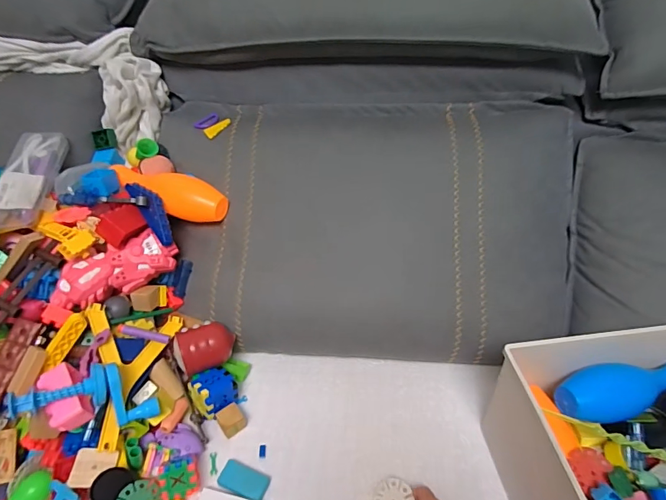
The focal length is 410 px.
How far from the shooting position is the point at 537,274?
646 mm

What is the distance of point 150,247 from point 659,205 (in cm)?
77.7

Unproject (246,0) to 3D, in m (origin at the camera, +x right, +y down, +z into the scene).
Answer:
(-0.131, -0.375, 0.625)

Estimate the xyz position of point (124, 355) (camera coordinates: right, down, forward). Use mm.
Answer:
(-279, 141, 555)

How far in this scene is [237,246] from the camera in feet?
2.079

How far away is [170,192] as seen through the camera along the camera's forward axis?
0.622 m

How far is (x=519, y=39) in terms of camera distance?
1.951 feet

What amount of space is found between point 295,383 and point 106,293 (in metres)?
0.304

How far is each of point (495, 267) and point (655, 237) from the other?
249 millimetres

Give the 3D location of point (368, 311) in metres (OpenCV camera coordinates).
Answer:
(0.054, 0.094, 0.634)

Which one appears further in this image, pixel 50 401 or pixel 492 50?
pixel 492 50

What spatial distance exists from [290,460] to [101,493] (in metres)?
0.224

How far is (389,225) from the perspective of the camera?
0.645 metres

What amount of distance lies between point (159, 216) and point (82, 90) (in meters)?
0.329

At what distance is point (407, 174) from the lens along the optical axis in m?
0.649

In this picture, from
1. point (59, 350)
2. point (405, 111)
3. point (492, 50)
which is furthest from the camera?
point (405, 111)

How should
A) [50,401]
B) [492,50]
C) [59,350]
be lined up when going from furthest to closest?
1. [492,50]
2. [59,350]
3. [50,401]

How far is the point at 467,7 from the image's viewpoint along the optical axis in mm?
615

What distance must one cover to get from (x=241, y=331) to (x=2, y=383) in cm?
29.8

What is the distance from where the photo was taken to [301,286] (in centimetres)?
63.5

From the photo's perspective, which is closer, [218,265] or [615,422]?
[615,422]

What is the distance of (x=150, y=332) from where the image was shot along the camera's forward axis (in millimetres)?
590

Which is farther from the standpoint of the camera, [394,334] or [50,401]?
[394,334]
